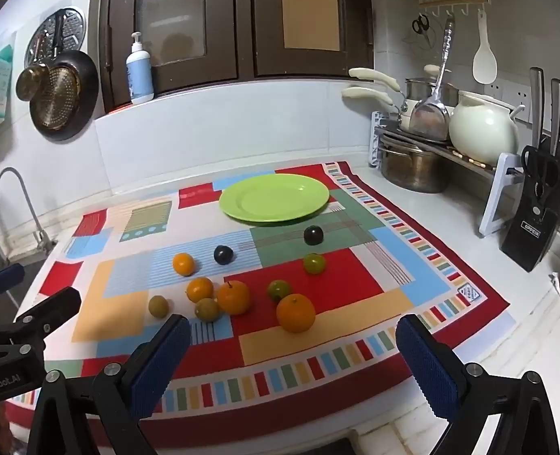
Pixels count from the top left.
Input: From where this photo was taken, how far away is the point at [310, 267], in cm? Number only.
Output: 31
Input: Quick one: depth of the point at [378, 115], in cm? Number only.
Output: 58
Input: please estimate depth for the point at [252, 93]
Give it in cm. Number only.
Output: 52
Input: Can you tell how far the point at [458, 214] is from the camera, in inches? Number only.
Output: 17
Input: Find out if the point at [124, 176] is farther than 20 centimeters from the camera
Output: yes
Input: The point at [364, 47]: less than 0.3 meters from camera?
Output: no
